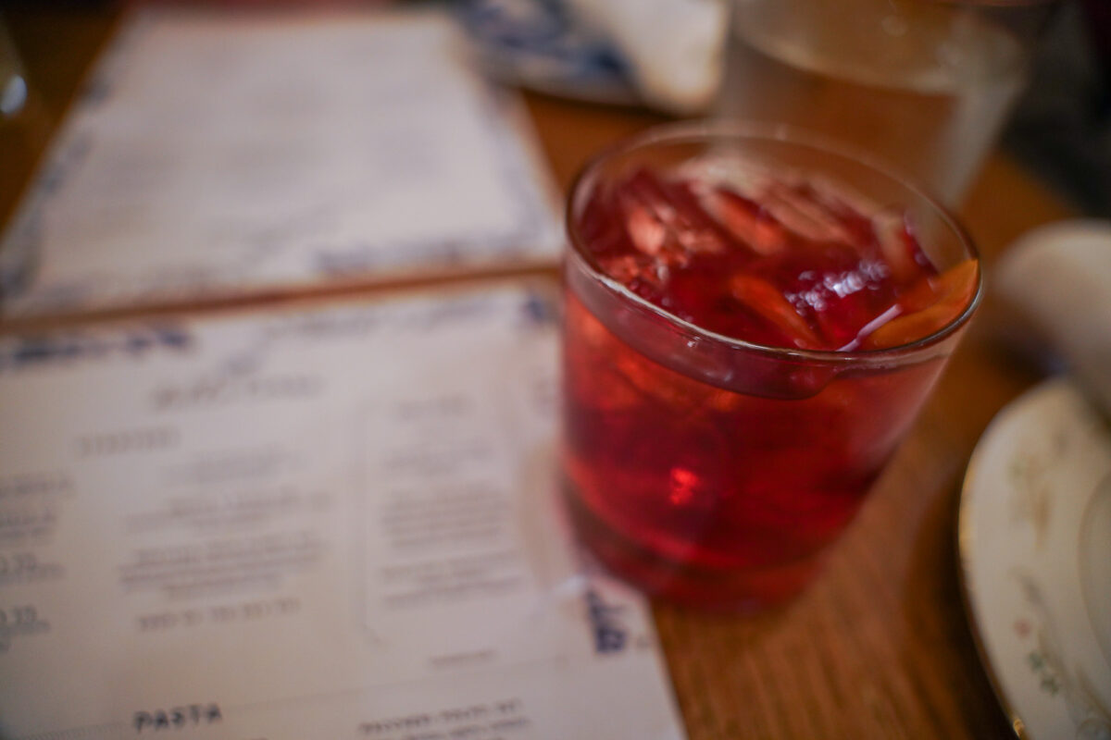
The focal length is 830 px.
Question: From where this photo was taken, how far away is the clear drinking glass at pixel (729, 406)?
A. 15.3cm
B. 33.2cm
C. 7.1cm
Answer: A.

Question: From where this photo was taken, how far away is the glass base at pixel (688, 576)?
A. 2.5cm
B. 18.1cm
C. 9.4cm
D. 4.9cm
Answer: B.

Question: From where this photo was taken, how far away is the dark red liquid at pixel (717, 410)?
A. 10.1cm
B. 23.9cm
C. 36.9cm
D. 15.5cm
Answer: D.

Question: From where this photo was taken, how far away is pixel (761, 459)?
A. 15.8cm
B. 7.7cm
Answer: A.

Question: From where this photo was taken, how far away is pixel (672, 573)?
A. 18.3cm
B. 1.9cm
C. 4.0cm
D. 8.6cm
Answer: A.

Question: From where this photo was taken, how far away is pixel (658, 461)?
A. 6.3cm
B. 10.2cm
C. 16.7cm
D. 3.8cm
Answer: C.

